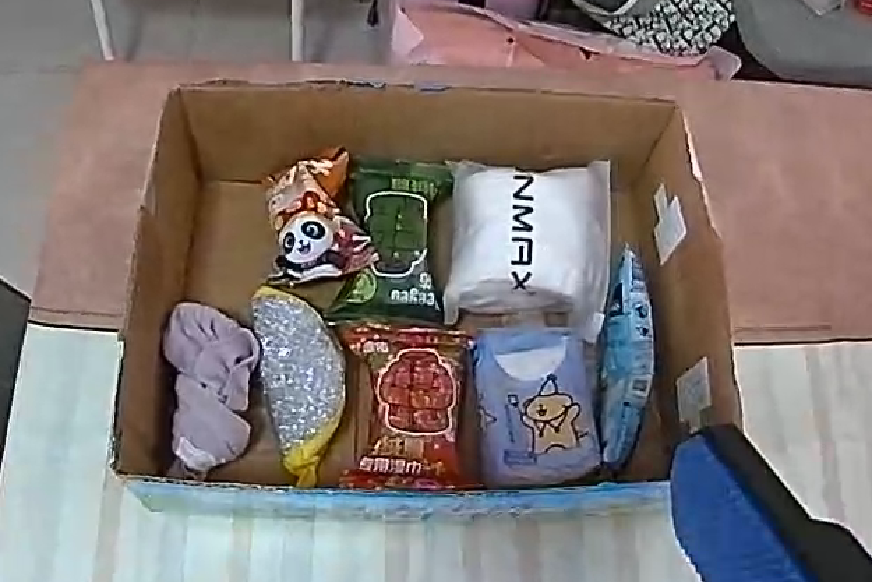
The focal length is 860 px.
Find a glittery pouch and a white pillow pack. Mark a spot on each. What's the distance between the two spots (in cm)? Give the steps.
Glittery pouch: pixel (302, 387), depth ≈ 49.6 cm
White pillow pack: pixel (525, 240), depth ≈ 52.4 cm
Difference across the image ≈ 16.2 cm
Depth difference = 52.4 − 49.6 = 2.8 cm
Total distance = √(difference across the image² + depth difference²) = √(16.2² + 2.8²) = 16.4 cm
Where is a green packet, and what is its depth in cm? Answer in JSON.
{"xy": [396, 233], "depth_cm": 54.7}
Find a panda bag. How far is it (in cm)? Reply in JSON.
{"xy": [313, 233], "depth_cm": 54.8}
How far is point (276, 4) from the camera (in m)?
1.695
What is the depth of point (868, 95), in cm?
67.2
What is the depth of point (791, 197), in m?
0.616
